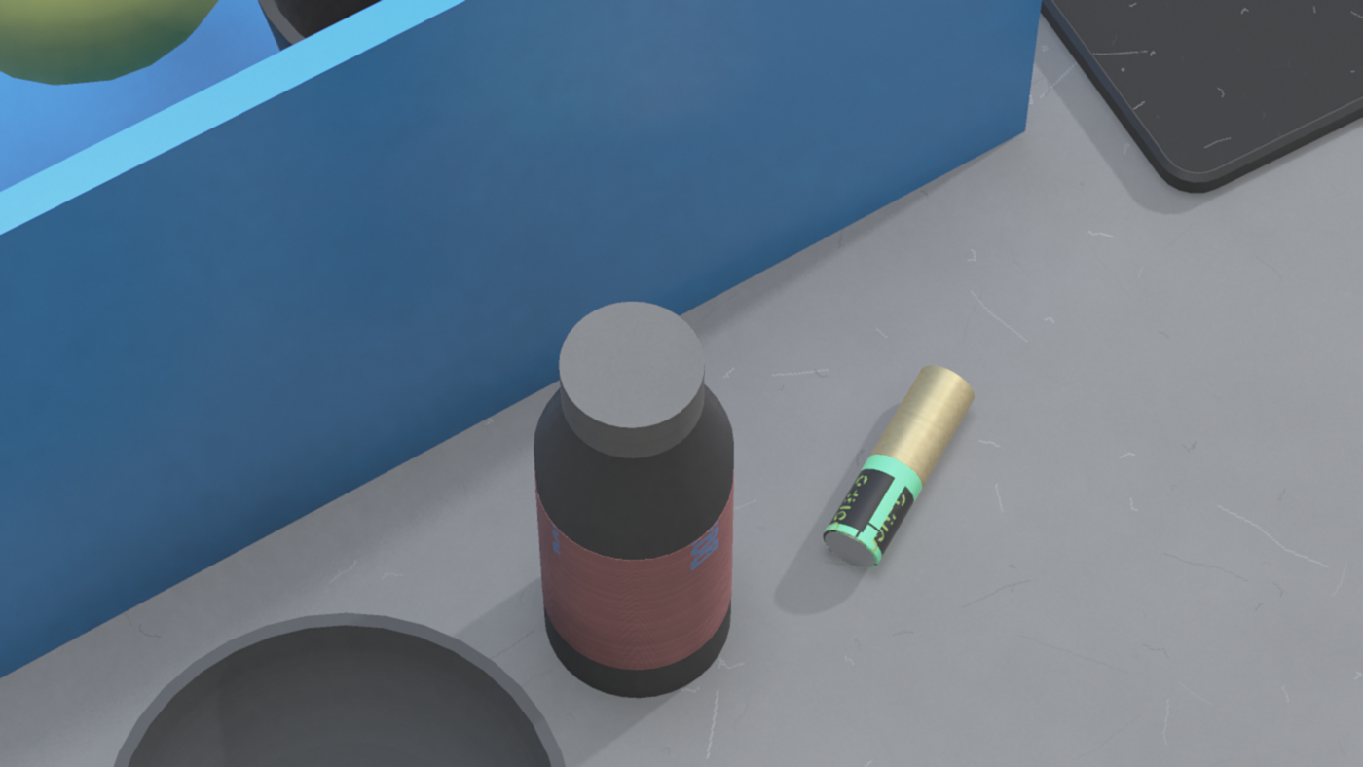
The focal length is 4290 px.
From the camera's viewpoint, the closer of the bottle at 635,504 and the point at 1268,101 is the bottle at 635,504.
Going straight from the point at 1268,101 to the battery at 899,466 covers 13.9 centimetres.
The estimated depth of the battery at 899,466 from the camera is 98.7 centimetres.
